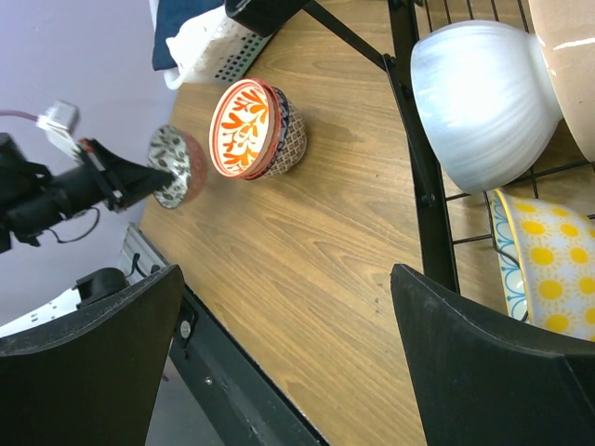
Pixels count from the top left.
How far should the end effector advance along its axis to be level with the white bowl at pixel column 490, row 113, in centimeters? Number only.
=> 9.9
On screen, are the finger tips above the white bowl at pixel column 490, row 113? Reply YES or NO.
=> NO.
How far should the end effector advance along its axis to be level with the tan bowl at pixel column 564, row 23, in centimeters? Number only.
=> 10.5
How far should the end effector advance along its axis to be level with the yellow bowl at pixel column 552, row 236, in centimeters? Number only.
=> 2.9
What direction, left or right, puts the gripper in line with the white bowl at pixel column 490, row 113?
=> right
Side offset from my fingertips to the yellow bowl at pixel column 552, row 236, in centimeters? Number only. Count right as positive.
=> +13.1
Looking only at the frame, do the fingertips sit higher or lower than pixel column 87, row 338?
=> Higher.
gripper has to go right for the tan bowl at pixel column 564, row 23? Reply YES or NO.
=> YES.
